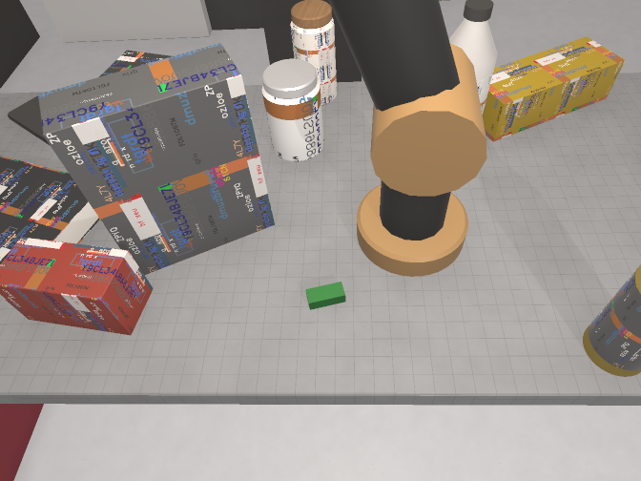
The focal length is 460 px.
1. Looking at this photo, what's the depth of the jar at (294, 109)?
56.7 centimetres
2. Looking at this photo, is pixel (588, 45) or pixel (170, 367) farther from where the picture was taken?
pixel (588, 45)
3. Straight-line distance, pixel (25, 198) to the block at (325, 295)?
39.9 centimetres
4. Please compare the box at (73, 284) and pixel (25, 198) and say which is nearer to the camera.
the box at (73, 284)
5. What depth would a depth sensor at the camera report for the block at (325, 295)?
49.2 centimetres
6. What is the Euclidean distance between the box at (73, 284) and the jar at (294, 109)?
31.2 centimetres
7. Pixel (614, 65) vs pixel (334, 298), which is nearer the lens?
pixel (334, 298)
